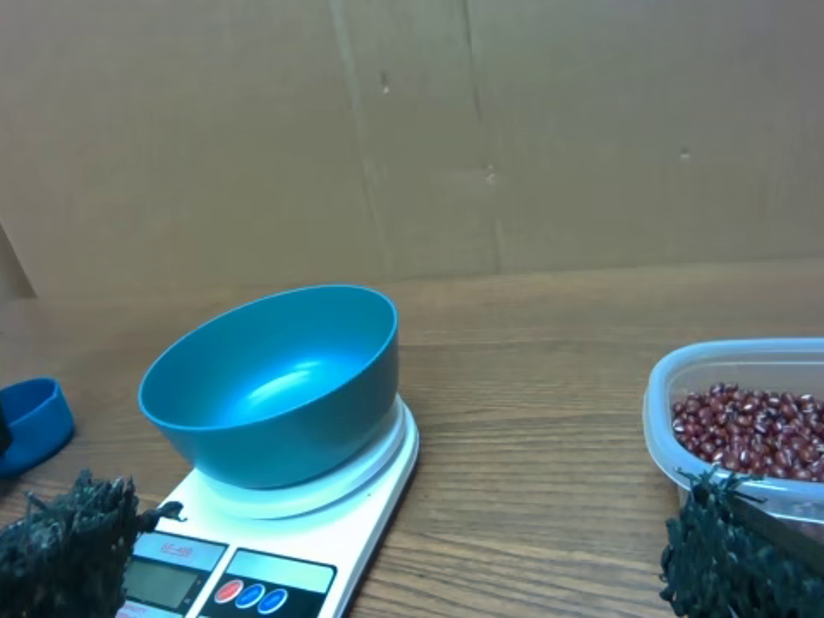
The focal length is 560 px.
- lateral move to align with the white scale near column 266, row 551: Left by 8 centimetres.
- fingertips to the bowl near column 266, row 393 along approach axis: 28 centimetres.
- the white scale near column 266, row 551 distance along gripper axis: 15 centimetres.
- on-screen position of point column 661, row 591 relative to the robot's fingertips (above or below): Below.
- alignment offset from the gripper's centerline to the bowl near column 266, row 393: Left by 11 centimetres, then down by 16 centimetres.
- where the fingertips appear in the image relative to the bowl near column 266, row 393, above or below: Below.
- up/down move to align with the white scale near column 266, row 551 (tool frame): Down by 18 centimetres.
